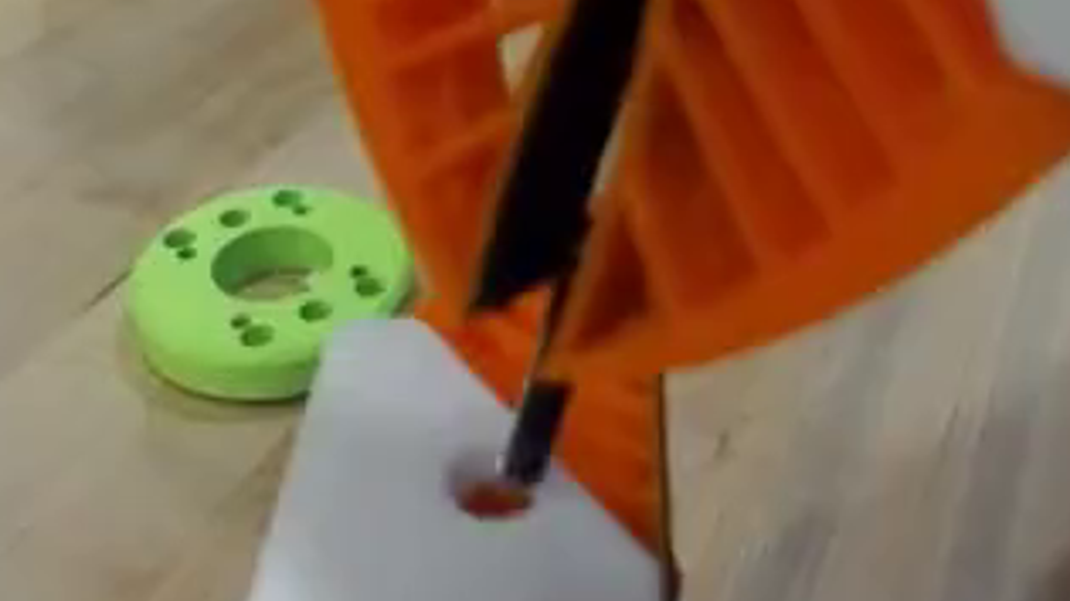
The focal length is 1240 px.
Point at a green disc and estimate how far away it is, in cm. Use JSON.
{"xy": [276, 266], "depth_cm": 42.0}
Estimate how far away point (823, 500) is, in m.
0.36
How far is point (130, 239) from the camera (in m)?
0.44
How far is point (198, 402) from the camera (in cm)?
37.7
